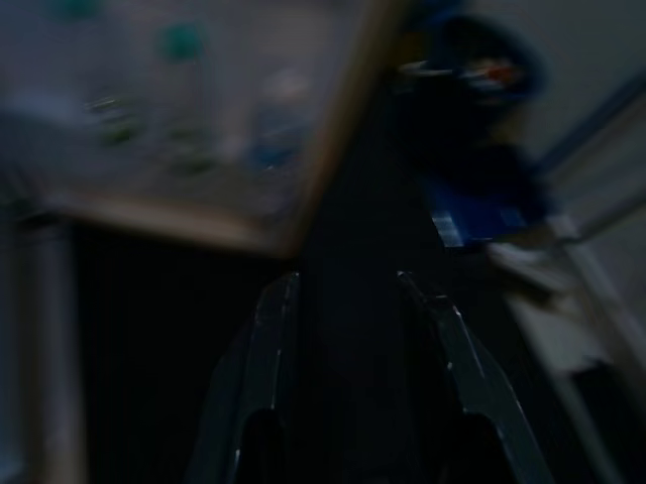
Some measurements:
The picture puts the spot at pixel column 287, row 324 at a depth of 9 cm.
Between the spot at pixel column 287, row 324 and the spot at pixel column 578, row 232, the distance is 113 cm.
Along the camera's viewing axis, the spot at pixel column 259, row 316 is 9 cm out.
In camera coordinates, the spot at pixel column 578, row 232 has a depth of 101 cm.
Between the spot at pixel column 499, row 254 and the spot at pixel column 457, row 329, the one more in the foreground is the spot at pixel column 457, row 329.
The actual distance between the spot at pixel column 457, row 329 and the spot at pixel column 565, row 296 is close to 101 cm.
Taking depth into account, the spot at pixel column 259, row 316 and the spot at pixel column 499, row 254 are 91 cm apart.
